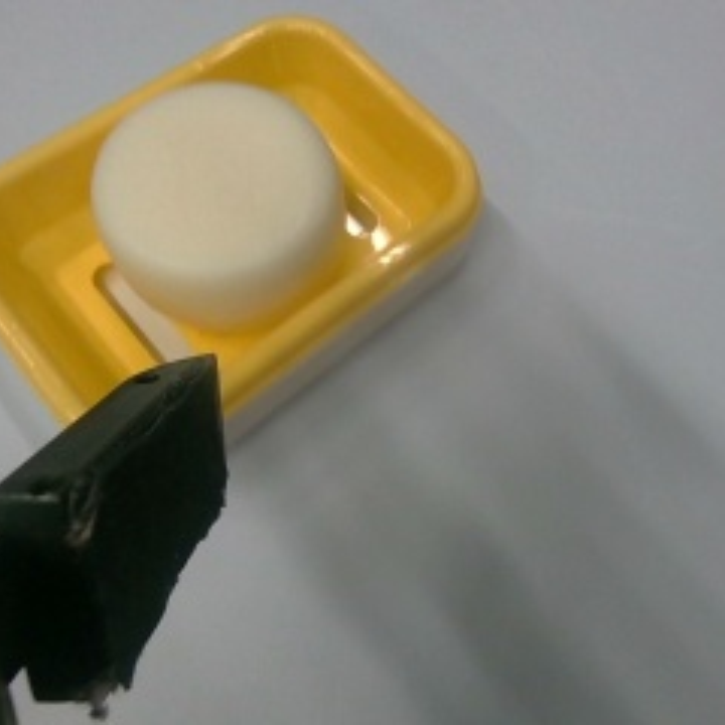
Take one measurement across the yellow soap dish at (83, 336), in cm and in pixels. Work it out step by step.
Real size ≈ 12.7 cm
Opposite edges: (25, 370), (398, 87)
Size in pixels = √((398 - 25)² + (370 - 87)²) = 468 px
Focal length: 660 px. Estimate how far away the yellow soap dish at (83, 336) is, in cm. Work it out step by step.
Distance = focal length · real size / size in pixels = 660 · 12.7 / 468 = 17.9 cm
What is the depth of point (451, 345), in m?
0.208
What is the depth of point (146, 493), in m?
0.071
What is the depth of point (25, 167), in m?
0.175
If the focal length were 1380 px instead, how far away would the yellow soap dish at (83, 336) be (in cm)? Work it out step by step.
Distance = focal length · real size / size in pixels = 1380 · 12.7 / 468 = 37.4 cm
